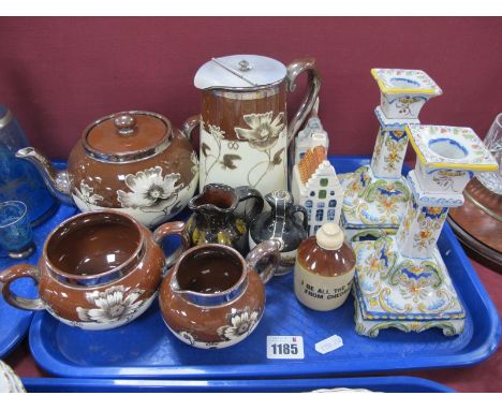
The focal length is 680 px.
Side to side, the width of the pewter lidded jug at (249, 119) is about 14.0 cm.
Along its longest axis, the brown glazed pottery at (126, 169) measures 19.4 cm.
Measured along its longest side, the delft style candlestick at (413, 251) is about 22.7 cm.
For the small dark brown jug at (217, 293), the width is 12.8 cm.
